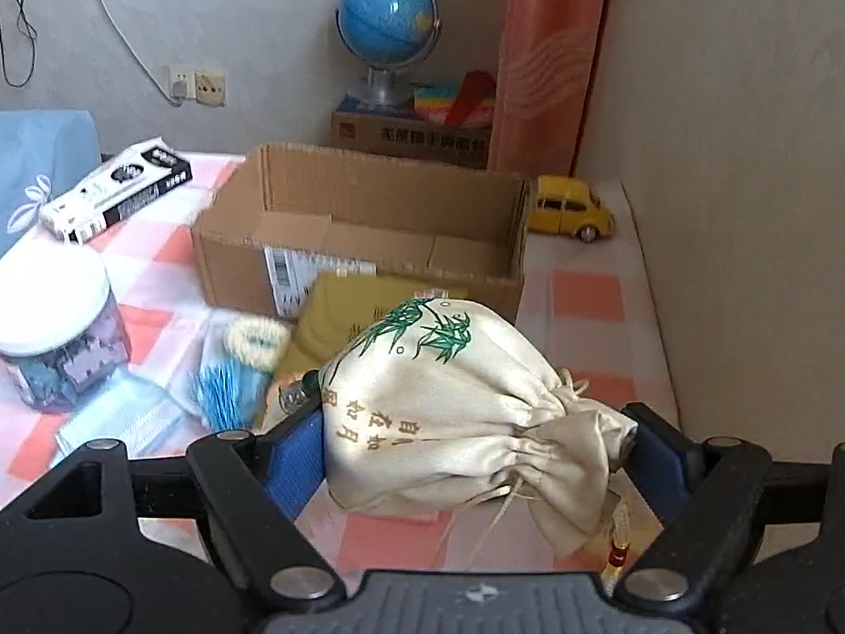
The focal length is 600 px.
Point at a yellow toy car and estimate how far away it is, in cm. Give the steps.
Pixel: (566, 206)
Endpoints: (569, 235), (580, 180)
Size in pixels = √((580 − 569)² + (235 − 180)²) = 56 px
Physical size ≈ 5.0 cm
Distance from the camera = focal length × physical size / size in pixels = 600 × 5.0 / 56 = 53.6 cm
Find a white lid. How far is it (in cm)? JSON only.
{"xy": [47, 293], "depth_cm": 30.4}
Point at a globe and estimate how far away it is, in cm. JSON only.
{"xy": [387, 12], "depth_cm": 105.9}
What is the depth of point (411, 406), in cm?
12.7
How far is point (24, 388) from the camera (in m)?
0.294
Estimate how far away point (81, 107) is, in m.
1.387
